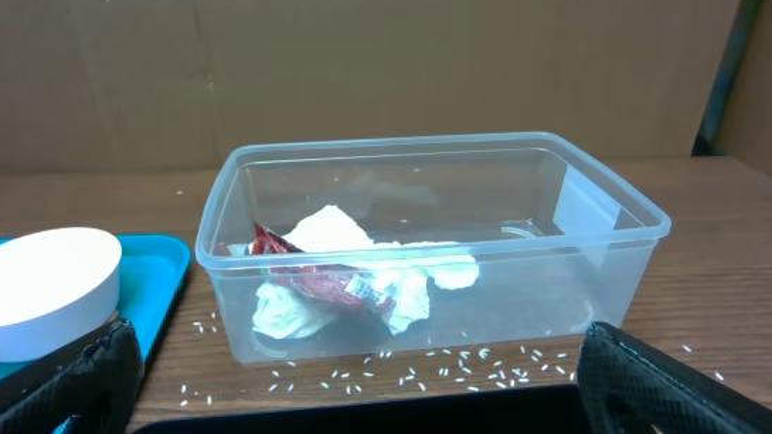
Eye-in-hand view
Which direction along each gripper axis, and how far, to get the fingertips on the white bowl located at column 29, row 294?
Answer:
left 10.3 inches / down 6.5 inches / forward 8.6 inches
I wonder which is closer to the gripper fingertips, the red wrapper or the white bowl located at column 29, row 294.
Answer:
red wrapper
